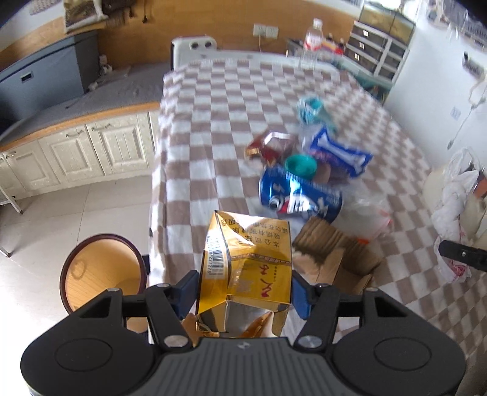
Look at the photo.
Operator: Exceeds 0.9 inches in width: the blue can at pixel (285, 193)? Write 1 for yes and 0 for no.
Robot: 1
Operator: dist the blue can at pixel (285, 193) to the torn cardboard box at pixel (330, 257)? Answer in inches.
Robot: Just about 3.5 inches.
Operator: Could you tell me how long the blue can at pixel (285, 193) is in the real world? Answer in inches.
Robot: 4.0 inches end to end.
Operator: How far off is the torn cardboard box at pixel (330, 257) from whoever took this picture? Answer in inches.
Robot: 9.0 inches from the camera.
